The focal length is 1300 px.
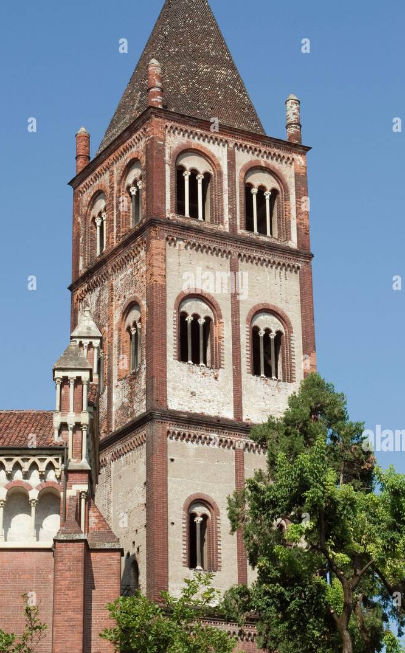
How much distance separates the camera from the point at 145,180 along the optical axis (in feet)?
155

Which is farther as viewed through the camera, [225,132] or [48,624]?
[225,132]

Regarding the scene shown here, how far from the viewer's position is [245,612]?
124ft

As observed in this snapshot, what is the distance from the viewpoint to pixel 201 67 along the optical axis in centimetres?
5229

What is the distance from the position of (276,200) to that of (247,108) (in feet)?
14.0

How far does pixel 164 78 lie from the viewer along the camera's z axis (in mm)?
50754

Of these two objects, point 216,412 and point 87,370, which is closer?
point 87,370

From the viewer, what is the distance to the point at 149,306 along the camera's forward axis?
4508 cm

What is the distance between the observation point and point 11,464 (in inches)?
1184

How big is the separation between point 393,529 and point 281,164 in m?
24.6

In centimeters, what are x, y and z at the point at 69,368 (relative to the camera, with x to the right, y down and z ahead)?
(-328, 104, 3186)

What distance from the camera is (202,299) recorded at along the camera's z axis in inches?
1818

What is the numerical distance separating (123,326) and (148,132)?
7.28 metres

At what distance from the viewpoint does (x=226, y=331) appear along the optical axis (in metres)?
46.2

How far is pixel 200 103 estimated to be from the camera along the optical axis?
1975 inches

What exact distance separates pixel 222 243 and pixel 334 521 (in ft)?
65.2

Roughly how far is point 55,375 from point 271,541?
27.0 feet

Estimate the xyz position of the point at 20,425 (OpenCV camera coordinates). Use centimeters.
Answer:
(-449, 245, 3204)

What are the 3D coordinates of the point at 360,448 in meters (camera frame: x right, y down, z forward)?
(4.95, 3.81, 40.47)

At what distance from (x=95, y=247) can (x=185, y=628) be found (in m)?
22.6

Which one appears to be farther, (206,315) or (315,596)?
(206,315)
